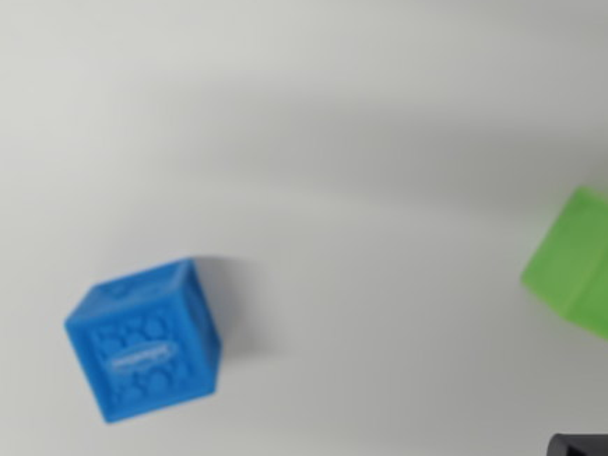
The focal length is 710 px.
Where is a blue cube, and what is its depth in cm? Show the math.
Pixel: (143, 330)
Opposite edges: (80, 361), (213, 321)
Span in the image = √((213 − 80)² + (361 − 321)²) = 139 px
Real span ≈ 6.7 cm
Distance from the camera = focal length × real span / span in the image = 710 × 6.7 / 139 = 34.2 cm
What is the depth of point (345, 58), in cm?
33.5
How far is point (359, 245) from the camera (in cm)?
35.9
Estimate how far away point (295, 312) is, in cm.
36.9
